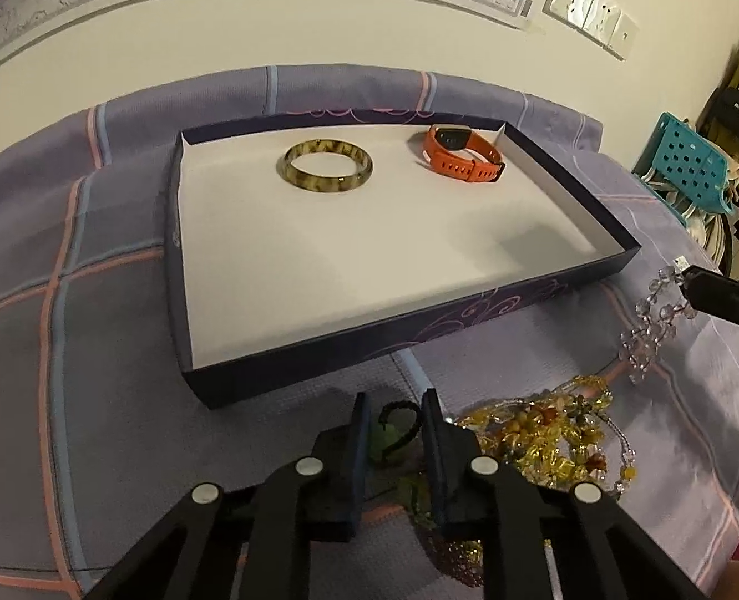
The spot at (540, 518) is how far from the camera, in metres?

0.06m.

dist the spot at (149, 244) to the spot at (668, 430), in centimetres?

33cm.

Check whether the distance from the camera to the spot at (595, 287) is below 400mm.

Yes.

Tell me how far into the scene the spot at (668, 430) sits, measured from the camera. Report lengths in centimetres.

14cm.

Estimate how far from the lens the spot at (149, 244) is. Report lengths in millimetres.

160mm.

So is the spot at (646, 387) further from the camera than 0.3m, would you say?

No.

